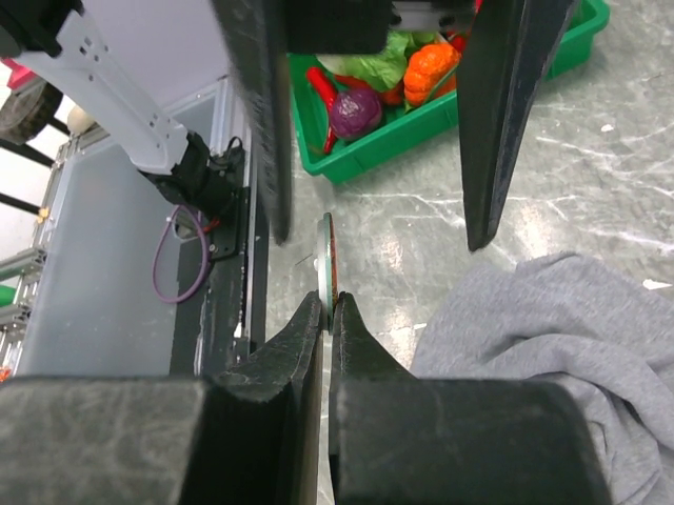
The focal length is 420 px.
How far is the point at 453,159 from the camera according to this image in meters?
0.506

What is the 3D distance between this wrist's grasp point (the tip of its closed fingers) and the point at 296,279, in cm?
39.7

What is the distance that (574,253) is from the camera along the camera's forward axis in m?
0.396

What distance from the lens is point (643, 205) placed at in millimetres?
394

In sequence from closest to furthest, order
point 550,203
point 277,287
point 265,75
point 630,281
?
point 265,75 < point 630,281 < point 550,203 < point 277,287

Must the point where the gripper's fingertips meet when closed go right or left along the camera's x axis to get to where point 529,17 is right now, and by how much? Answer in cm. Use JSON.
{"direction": "right", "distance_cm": 5.1}

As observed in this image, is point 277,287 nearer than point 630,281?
No

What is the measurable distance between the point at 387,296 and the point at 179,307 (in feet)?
1.059

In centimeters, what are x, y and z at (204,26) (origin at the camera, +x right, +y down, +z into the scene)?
(-24.1, -38.4, 70.5)

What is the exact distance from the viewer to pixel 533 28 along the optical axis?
4.09 inches

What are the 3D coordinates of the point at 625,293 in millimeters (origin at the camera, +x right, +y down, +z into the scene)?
(253, 39, 371)

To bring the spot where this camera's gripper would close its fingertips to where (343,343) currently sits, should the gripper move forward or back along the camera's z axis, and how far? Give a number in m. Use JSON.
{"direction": "back", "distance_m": 0.053}

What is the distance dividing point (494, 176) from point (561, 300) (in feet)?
1.030

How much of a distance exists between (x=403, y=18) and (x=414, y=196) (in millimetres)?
366

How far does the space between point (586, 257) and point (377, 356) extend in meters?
0.376

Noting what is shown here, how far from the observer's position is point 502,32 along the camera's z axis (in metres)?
0.109

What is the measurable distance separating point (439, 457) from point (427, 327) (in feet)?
1.228

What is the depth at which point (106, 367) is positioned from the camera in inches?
24.81

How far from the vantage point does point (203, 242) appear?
61.5 centimetres

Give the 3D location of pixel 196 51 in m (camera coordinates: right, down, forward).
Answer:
(-0.269, -0.361, 0.743)

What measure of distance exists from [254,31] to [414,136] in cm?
43.6

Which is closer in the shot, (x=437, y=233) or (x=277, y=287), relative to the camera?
(x=437, y=233)

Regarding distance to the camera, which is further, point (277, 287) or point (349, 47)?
point (277, 287)

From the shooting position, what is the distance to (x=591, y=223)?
409mm

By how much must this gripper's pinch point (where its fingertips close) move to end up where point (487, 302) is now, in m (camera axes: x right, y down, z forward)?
(0.130, 0.028, 0.216)

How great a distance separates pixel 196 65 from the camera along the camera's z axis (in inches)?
30.34

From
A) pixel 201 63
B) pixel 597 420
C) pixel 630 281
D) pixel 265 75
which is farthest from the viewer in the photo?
pixel 201 63
